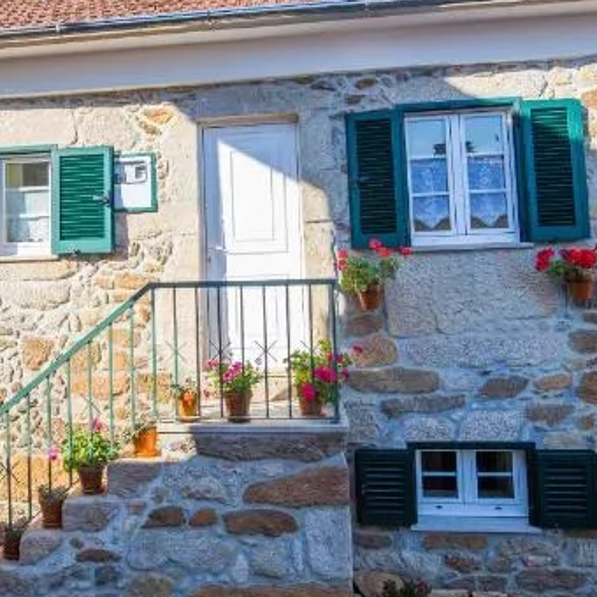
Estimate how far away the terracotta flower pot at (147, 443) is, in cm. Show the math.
Opposite edges: (146, 425), (146, 458)
True size ≈ 19.1 cm
Size in the image = 458 - 425 = 33 px
Focal length ≈ 740 px
Depth = focal length × true size / size in the image = 740 × 19.1 / 33 = 428.3 cm
